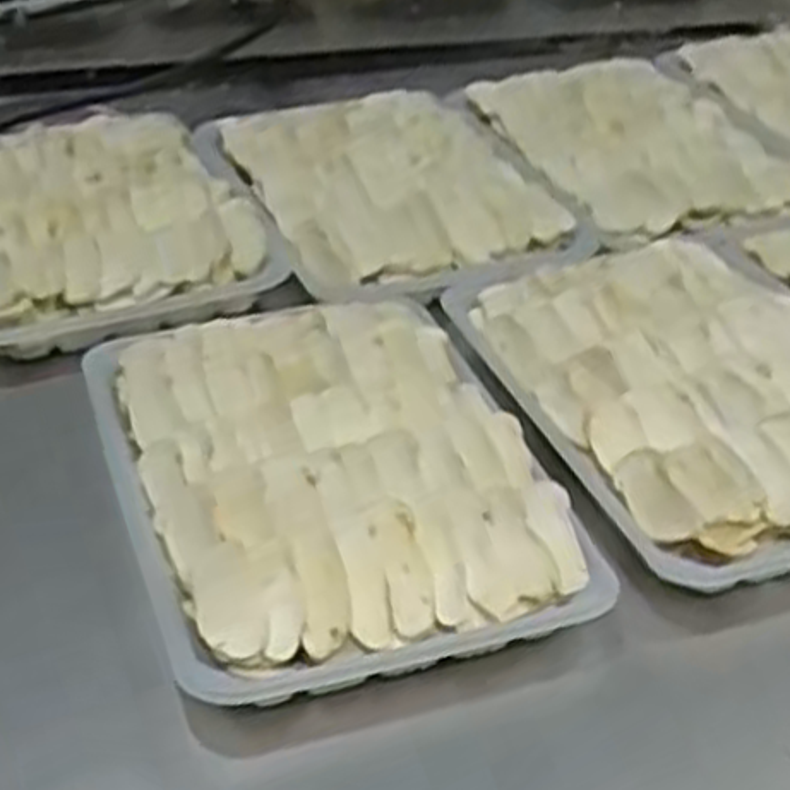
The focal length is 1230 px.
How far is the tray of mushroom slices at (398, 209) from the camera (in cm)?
70.5
